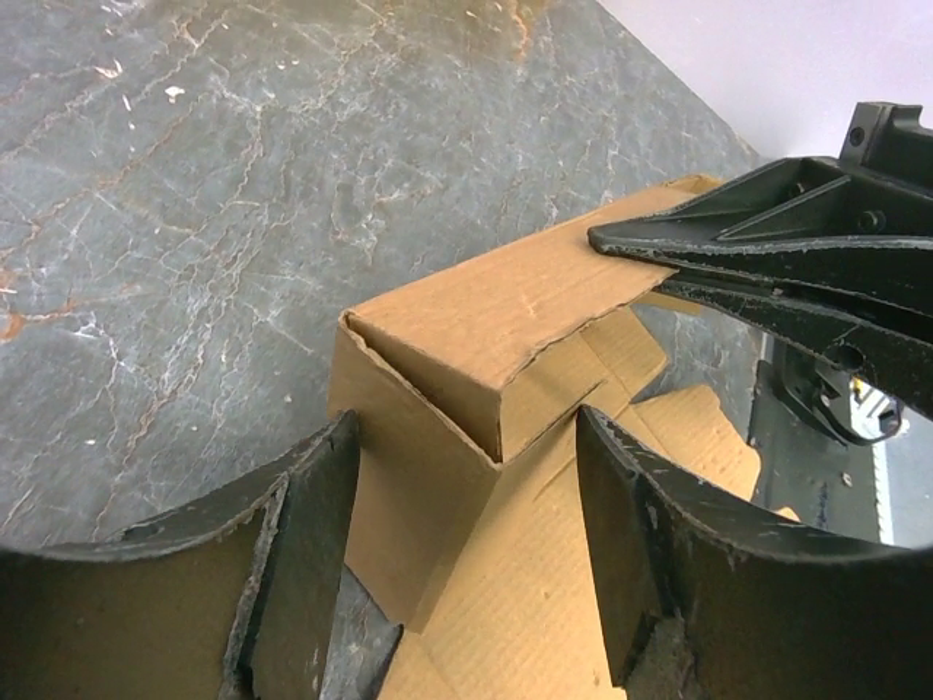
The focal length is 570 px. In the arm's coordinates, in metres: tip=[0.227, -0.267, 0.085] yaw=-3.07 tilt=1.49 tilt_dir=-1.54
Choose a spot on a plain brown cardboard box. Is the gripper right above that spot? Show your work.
Plain brown cardboard box: at (468, 368)
Spot straight below the gripper: (466, 426)
Error right in the image ≈ -0.014 m
Error up in the image ≈ -0.004 m
Image right, in the arm's axes = (cos(yaw), sin(yaw)) = (cos(-3.07), sin(-3.07)) = (-0.997, -0.072)
Image up, in the arm's axes = (-sin(yaw), cos(yaw)) = (0.072, -0.997)
Move = error right * image right + error up * image up = -0.014 * (-0.997, -0.072) + (-0.004) * (0.072, -0.997) = (0.014, 0.005) m
Goal = tip + move = (0.227, -0.267) + (0.014, 0.005) = (0.241, -0.262) m
Length of the move = sqrt(0.014^2 + 0.005^2) = 0.015 m
Lined up (within 0.02 m)? 0.015 < 0.02, so yes
